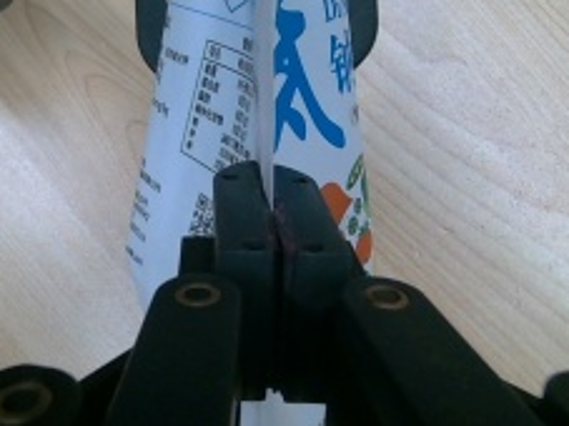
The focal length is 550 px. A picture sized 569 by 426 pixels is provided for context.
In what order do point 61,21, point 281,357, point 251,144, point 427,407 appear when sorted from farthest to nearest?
point 61,21, point 251,144, point 281,357, point 427,407

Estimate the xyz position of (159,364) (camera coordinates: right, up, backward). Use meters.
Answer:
(-0.014, -0.017, -0.060)

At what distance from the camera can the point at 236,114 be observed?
12.7cm

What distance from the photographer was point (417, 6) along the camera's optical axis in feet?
0.806

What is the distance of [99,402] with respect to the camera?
0.064 metres

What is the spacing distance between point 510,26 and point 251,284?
21.7 centimetres

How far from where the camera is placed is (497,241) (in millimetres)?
250

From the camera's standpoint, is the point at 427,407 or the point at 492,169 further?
the point at 492,169

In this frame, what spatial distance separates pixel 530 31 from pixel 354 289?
21.5cm

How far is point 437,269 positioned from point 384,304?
7.13 inches

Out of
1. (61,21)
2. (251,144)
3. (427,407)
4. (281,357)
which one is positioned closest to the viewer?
(427,407)

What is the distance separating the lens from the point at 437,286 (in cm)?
24.9

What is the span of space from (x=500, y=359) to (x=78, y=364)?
0.186 meters

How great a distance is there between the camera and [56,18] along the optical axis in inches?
9.35

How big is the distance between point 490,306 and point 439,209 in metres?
0.047

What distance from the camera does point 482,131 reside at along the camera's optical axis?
249 mm

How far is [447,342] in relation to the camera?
69 millimetres

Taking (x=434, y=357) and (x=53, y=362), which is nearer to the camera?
(x=434, y=357)

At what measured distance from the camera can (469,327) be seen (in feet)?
0.822

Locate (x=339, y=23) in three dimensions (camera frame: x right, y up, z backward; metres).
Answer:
(0.013, 0.044, -0.128)

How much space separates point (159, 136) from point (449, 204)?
0.154 meters

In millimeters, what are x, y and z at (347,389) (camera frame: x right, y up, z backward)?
(8, -23, -74)

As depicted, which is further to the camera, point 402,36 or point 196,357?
point 402,36
